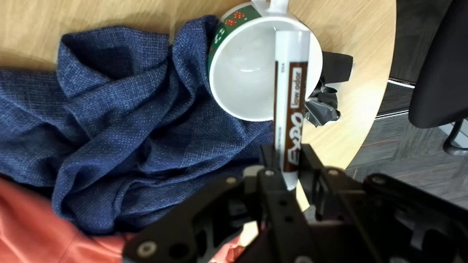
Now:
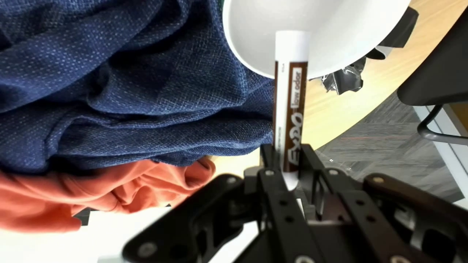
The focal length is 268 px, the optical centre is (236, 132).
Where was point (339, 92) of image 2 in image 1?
[321, 123]
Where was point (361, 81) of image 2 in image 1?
[337, 111]
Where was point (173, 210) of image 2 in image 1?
on the gripper
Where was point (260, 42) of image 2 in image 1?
[243, 100]
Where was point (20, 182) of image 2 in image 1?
[96, 240]
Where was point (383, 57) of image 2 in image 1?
[335, 90]
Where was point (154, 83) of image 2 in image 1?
[181, 144]
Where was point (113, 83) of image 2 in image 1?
[154, 149]
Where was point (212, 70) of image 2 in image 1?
[219, 127]
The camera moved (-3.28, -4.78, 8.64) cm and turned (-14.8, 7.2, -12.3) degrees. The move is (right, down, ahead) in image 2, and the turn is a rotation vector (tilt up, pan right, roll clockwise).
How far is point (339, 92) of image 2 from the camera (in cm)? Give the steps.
Same point in image 1: (321, 123)
Lens distortion: small
With the camera's turn undone = (321, 123) rotated by (14.8, -7.2, 12.3) degrees = (295, 69)
Parallax in x = 295 - 339 = -44 px
Pixels from centre = 295 - 236 = 59 px
Depth = (focal length · move right - pixels from centre · move ahead) / parallax = (268 · (-3.28) - 59 · 8.64) / (-44) = (-879.04 - 509.76) / (-44) = -1388.8 / (-44) = 31.6 cm
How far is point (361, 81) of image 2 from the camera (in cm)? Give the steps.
Same point in image 1: (337, 111)
Lens distortion: small
With the camera's turn undone = (337, 111) rotated by (14.8, -7.2, 12.3) degrees = (313, 60)
Parallax in x = 313 - 361 = -48 px
Pixels from centre = 313 - 236 = 77 px
Depth = (focal length · move right - pixels from centre · move ahead) / parallax = (268 · (-3.28) - 77 · 8.64) / (-48) = (-879.04 - 665.28) / (-48) = -1544.32 / (-48) = 32.2 cm
